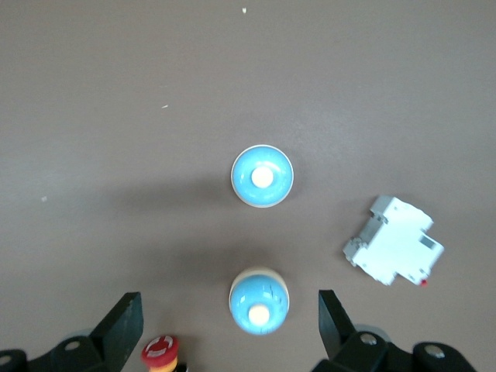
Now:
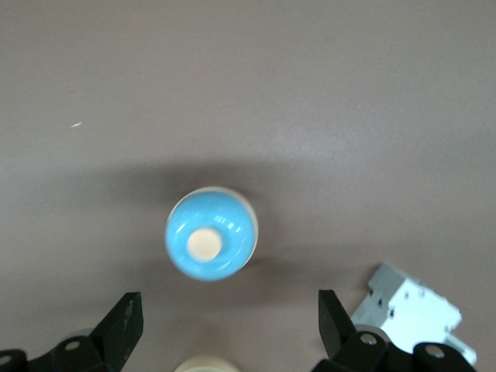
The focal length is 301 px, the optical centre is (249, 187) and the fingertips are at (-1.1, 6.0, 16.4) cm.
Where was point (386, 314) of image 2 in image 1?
[382, 221]
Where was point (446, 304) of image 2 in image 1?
[422, 212]
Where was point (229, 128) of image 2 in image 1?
[270, 104]
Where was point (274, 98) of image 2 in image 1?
[301, 83]
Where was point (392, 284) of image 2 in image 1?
[386, 203]
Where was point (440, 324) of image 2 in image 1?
[418, 227]
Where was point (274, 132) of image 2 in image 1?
[302, 106]
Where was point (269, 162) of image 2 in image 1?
[298, 127]
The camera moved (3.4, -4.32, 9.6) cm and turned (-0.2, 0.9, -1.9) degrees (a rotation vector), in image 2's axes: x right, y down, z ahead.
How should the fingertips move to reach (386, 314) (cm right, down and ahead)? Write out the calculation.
Same point in image 1: (382, 221)
Lens distortion: small
Corrected for the turn = (382, 221) rotated by (0.2, -0.9, 1.9) degrees = (375, 224)
Disparity in y = 224 − 314 = -90 px
Pixels from centre = 224 − 187 = 37 px
Depth = (focal length × move down − pixels from centre × move ahead) ÷ disparity = (301 × (-4.32) − 37 × 9.6) ÷ (-90) = (-1300.32 − 355.2) ÷ (-90) = -1655.52 ÷ (-90) = 18.4 cm
Right of the camera = (x − centre x) × depth ÷ focal length = (386 − 249) × 18.4 ÷ 301 = 8.4 cm
Down from the camera = (y − centre y) × depth ÷ focal length = (314 − 187) × 18.4 ÷ 301 = 7.8 cm
Offset = (right, down, depth) − fingertips = (8.4, 7.8, 18.4) − (-1.1, 6.0, 16.4) = (9.5, 1.8, 2.0) cm
Between the fingers? no
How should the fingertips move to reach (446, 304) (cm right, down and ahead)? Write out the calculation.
Same point in image 1: (422, 212)
Lens distortion: small
Corrected for the turn = (422, 212) rotated by (0.2, -0.9, 1.9) degrees = (415, 216)
Disparity in y = 216 − 304 = -88 px
Pixels from centre = 216 − 187 = 29 px
Depth = (focal length × move down − pixels from centre × move ahead) ÷ disparity = (301 × (-4.32) − 29 × 9.6) ÷ (-88) = (-1300.32 − 278.4) ÷ (-88) = -1578.72 ÷ (-88) = 17.9 cm
Right of the camera ≈ 11.8 cm
Down from the camera ≈ 7.1 cm
Offset = (right, down, depth) − fingertips = (11.8, 7.1, 17.9) − (-1.1, 6.0, 16.4) = (12.9, 1.1, 1.5) cm
Between the fingers? no
